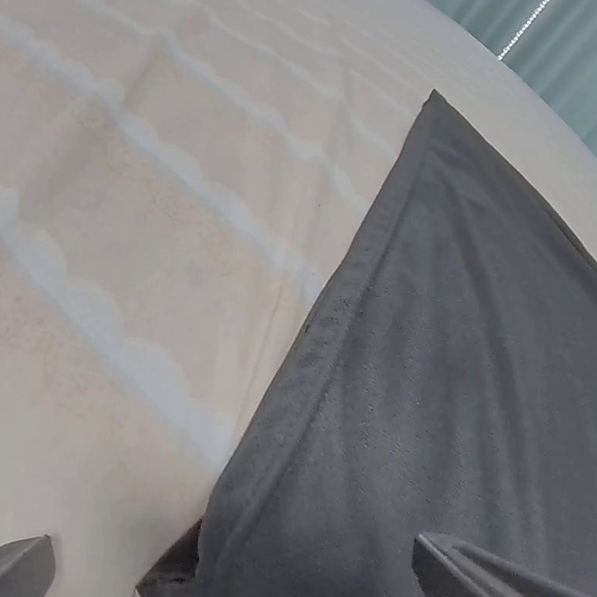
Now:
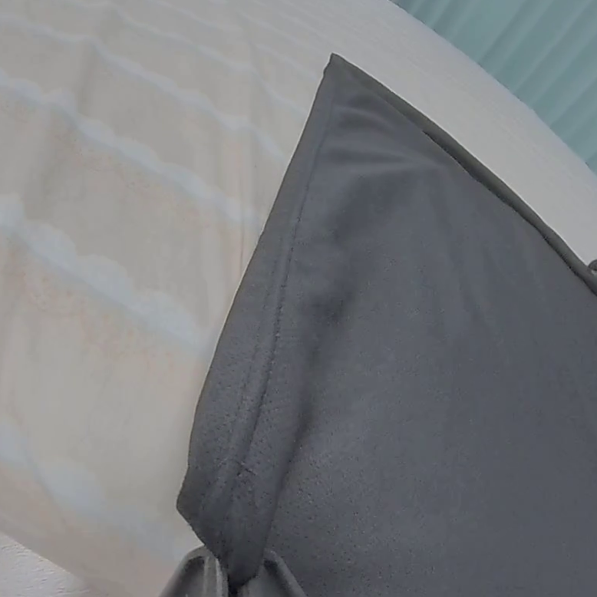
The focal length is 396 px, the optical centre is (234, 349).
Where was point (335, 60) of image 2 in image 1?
[436, 99]
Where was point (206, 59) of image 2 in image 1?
[291, 76]
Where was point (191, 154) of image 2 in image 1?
[243, 177]
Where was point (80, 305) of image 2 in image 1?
[48, 340]
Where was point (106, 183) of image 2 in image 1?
[129, 193]
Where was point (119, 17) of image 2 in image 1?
[205, 18]
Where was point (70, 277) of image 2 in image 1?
[48, 302]
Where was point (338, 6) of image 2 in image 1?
[446, 54]
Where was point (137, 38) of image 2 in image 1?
[219, 42]
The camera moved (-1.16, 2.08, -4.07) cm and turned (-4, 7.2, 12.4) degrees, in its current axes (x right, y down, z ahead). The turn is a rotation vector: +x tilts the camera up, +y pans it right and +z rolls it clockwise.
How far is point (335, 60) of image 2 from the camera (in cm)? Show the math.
In image 1: (436, 99)
Lens distortion: too large to triangulate
Depth ≈ 34.6 cm
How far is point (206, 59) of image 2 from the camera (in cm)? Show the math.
In image 1: (291, 76)
Lens distortion: too large to triangulate
Depth ≈ 26.9 cm
